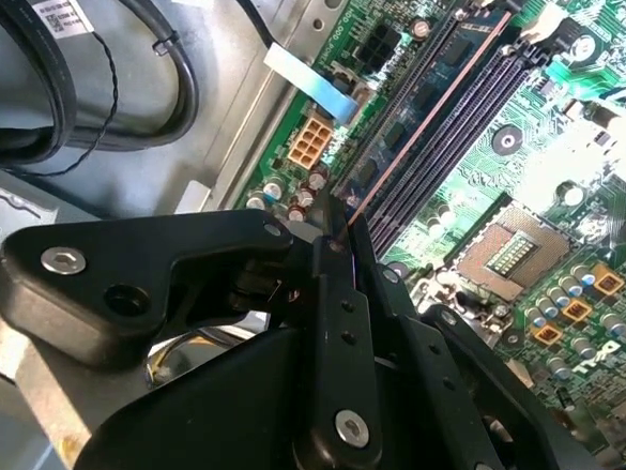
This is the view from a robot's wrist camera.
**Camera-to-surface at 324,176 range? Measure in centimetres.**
Close to 16.7 centimeters.

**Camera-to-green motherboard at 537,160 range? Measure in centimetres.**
Close to 16.8 centimeters.

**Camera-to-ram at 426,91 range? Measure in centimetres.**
Close to 15.3 centimeters.

